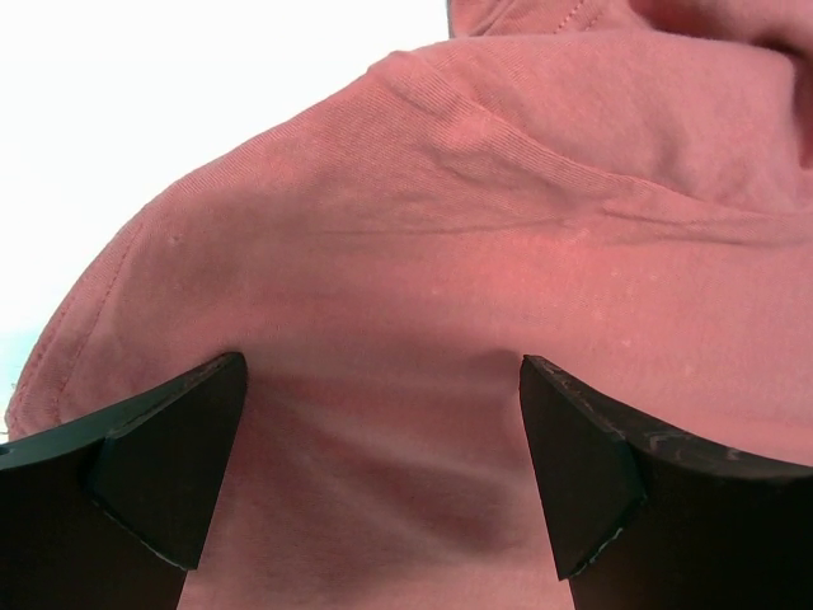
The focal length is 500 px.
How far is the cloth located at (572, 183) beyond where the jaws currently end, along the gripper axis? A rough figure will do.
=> Something like 49 millimeters.
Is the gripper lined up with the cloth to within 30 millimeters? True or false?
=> false
